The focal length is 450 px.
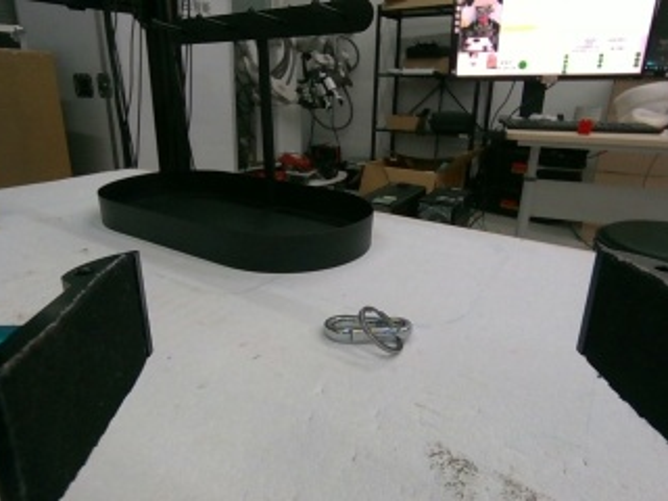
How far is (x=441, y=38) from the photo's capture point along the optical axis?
3188 mm

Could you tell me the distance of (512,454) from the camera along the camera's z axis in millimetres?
182

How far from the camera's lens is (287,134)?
3.302 metres

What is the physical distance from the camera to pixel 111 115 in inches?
83.91

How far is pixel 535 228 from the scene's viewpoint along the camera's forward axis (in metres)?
2.662

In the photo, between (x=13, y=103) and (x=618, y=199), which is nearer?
(x=618, y=199)

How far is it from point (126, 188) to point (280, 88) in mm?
2732

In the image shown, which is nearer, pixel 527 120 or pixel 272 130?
pixel 272 130

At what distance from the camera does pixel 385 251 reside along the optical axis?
0.390 m

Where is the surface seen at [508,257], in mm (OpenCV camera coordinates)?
(145, 6, 383)

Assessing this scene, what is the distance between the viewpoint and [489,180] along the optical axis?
2.896 m

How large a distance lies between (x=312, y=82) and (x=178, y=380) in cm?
319.8

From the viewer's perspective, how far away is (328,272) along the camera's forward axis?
0.345 meters

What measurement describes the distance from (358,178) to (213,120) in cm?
107.3

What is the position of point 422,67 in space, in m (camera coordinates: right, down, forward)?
(0.620, -1.284, 3.206)

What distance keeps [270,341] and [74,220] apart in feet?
1.030

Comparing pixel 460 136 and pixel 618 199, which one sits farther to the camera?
pixel 460 136
